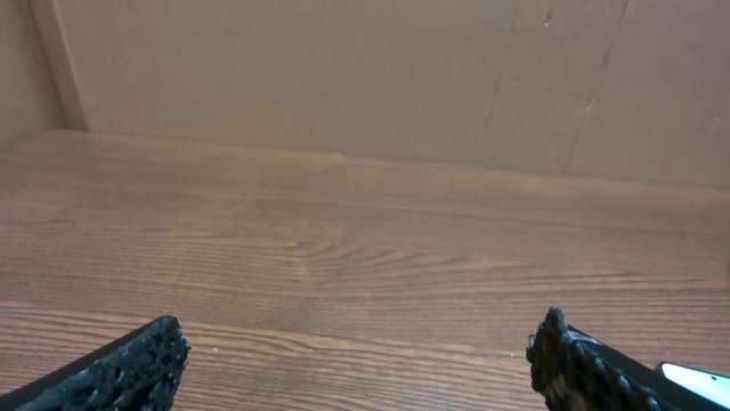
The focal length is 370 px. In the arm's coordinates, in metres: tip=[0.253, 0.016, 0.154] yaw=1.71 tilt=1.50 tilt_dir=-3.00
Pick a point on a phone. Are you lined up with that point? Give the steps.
Phone: at (708, 384)
Where the gripper would land if lowered vertically: below the picture
Offset right in the picture ≈ 0.272 m
Offset up in the picture ≈ 0.108 m
Picture right, in the arm's axes = (cos(yaw), sin(yaw)) = (cos(1.71), sin(1.71)) = (-0.139, 0.990)
Picture up, in the arm's axes = (-sin(yaw), cos(yaw)) = (-0.990, -0.139)
Move = offset right × picture right + offset up × picture up = 0.272 × (-0.139, 0.990) + 0.108 × (-0.990, -0.139) = (-0.145, 0.254) m
Target = tip + move = (0.253, 0.016) + (-0.145, 0.254) = (0.108, 0.270) m
Distance to move = √((-0.145)² + 0.254²) = 0.292 m
Lined up (within 0.02 m)? 0.292 ≥ 0.02, so no
